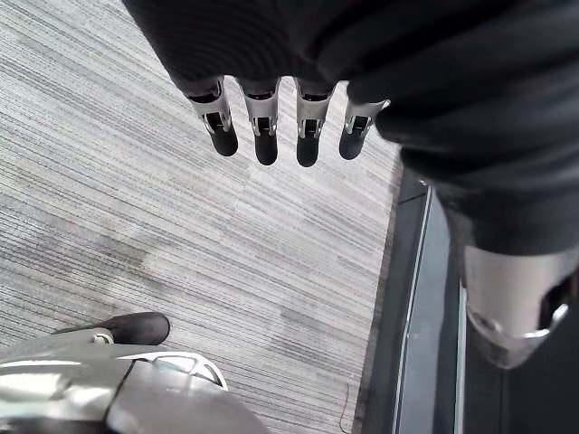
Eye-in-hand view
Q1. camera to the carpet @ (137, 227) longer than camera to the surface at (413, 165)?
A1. Yep

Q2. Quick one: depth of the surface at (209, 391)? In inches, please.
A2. 5.7

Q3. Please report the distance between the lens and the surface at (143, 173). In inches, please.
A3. 21.9

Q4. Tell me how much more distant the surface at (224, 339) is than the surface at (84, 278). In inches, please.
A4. 2.9

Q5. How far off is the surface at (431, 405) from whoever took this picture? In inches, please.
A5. 22.3

